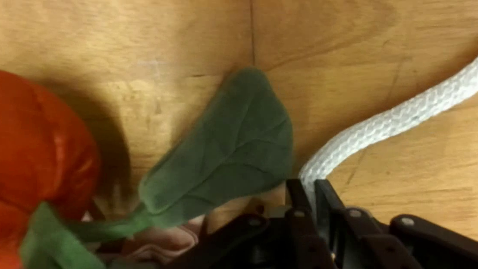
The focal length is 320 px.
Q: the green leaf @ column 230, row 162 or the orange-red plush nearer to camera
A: orange-red plush
